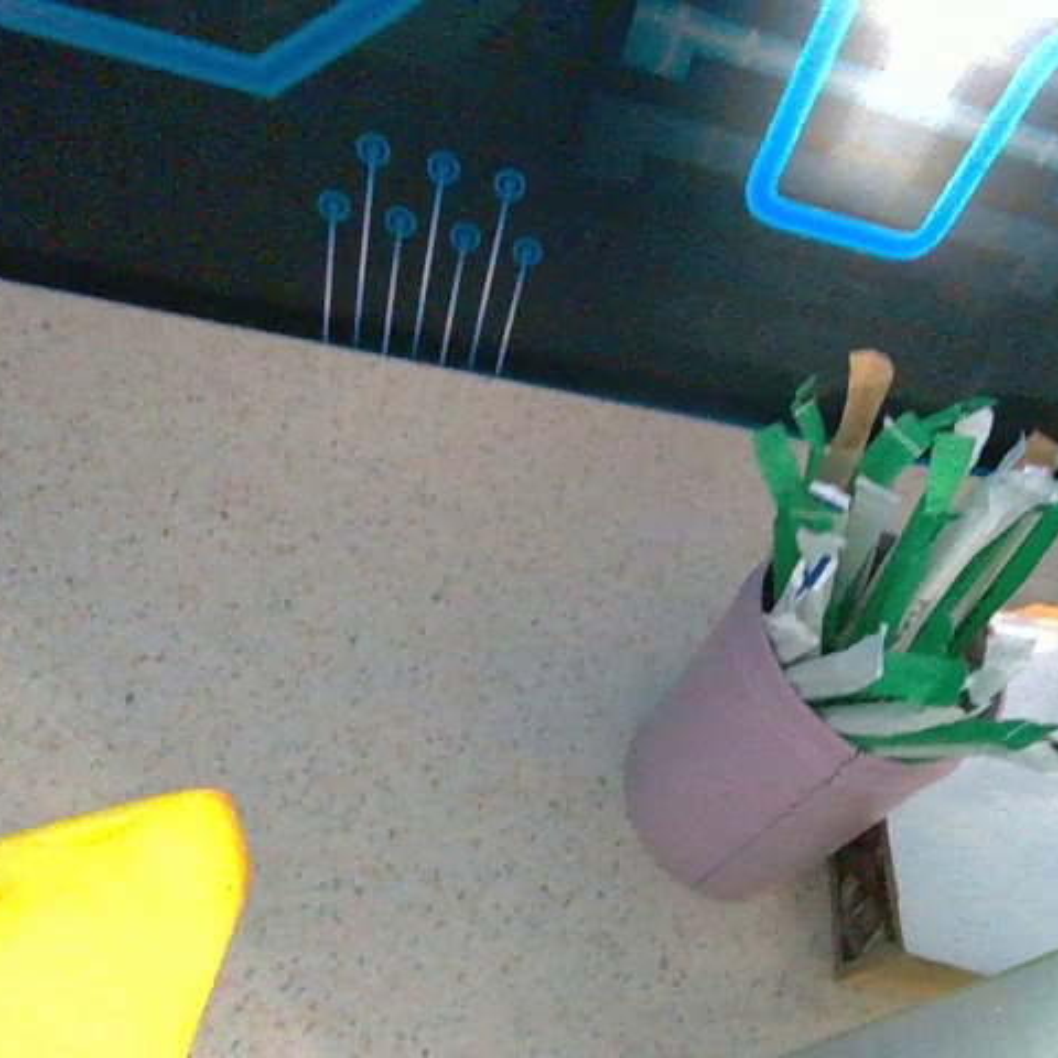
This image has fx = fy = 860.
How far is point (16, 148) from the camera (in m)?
0.442
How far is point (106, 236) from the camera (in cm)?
48.3
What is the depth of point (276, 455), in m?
0.467
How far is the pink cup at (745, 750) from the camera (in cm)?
34.2
